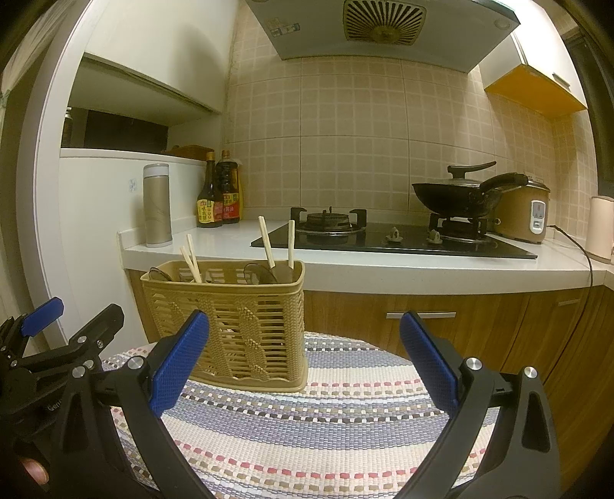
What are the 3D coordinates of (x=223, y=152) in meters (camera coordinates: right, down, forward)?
(-0.324, -0.381, 0.826)

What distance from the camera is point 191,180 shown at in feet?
2.472

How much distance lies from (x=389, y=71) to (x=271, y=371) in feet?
3.641

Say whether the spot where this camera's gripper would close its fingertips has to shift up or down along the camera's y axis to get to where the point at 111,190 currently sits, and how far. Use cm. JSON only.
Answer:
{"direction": "up", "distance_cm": 18.0}

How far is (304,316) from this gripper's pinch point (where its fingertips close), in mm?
301

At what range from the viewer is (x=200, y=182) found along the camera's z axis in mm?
811

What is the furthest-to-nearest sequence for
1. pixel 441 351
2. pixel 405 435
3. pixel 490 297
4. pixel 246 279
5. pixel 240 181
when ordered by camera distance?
pixel 240 181, pixel 490 297, pixel 246 279, pixel 405 435, pixel 441 351

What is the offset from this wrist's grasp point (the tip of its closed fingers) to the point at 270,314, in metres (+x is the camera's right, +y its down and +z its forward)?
(-0.035, 0.025, 0.086)

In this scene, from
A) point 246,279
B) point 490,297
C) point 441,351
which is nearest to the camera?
point 441,351

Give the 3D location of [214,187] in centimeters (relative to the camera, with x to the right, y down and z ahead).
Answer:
(-32.6, -21.8, 76.7)

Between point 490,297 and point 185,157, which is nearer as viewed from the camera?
point 490,297

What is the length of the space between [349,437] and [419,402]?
0.094 m

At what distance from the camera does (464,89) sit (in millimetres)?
694

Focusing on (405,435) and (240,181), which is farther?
(240,181)

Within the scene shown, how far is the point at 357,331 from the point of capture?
0.413m

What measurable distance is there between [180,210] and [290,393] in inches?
27.14

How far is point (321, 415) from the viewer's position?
208mm

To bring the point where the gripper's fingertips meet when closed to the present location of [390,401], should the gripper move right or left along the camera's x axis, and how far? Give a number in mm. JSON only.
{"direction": "right", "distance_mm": 95}

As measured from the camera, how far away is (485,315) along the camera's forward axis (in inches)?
14.37

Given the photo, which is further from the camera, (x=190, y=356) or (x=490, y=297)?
(x=490, y=297)

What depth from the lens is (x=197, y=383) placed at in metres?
0.245

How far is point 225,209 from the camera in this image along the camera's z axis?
0.832 meters

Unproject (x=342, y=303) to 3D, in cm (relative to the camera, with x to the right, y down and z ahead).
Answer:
(6.2, 9.3, 39.8)

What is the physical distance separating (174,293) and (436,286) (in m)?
0.389

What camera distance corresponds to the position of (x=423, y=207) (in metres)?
0.871

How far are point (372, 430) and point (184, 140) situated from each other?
1.233 metres

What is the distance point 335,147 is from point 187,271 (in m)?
0.787
